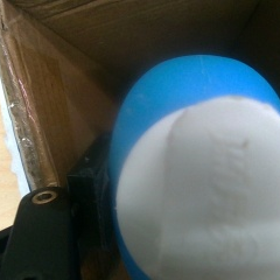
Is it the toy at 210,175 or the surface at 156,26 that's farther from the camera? surface at 156,26
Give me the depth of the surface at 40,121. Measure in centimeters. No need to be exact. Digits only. 7
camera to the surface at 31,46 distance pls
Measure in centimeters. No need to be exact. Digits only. 9
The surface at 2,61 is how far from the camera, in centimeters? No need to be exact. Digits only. 8
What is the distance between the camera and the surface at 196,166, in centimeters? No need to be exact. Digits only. 6
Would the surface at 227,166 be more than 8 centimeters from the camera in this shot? No.
